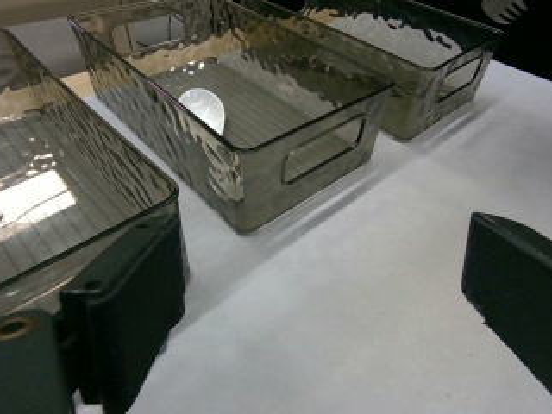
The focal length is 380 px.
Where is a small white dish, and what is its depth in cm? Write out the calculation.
Pixel: (199, 99)
Edges: (188, 90), (225, 121)
Size in the image = √((225 - 188)² + (121 - 90)²) = 48 px
Real size ≈ 4.7 cm
Depth = focal length × real size / size in the image = 380 × 4.7 / 48 = 37.2 cm
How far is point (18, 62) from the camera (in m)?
0.317
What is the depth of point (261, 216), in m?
0.266
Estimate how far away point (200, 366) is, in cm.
20.2
